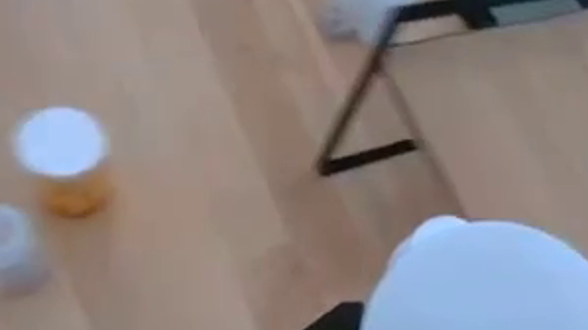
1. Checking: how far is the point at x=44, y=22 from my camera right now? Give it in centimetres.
51.3cm
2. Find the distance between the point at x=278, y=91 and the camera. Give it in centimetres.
52.3cm
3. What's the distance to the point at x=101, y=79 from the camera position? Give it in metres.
0.499m
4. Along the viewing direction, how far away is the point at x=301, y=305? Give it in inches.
17.3in
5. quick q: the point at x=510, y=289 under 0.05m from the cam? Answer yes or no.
no
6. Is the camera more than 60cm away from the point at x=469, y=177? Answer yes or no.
no
